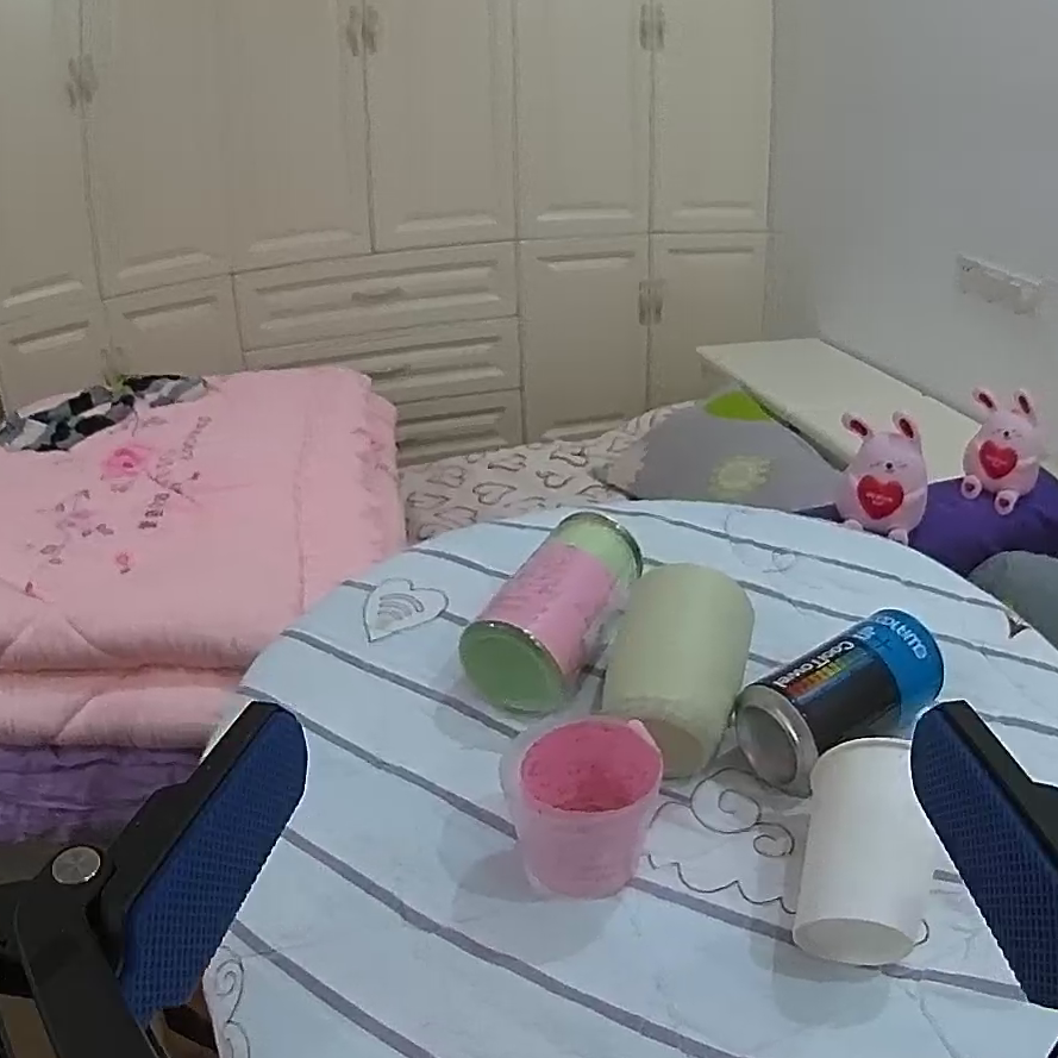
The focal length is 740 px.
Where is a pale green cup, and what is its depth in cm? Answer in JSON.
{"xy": [677, 667], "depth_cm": 36.5}
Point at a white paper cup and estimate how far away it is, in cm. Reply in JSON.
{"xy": [856, 845], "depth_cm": 26.5}
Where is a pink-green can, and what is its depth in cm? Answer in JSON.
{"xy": [550, 627], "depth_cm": 39.8}
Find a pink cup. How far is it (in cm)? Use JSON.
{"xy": [582, 821], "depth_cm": 27.0}
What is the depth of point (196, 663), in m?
0.760
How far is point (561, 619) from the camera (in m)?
0.404
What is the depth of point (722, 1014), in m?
0.244
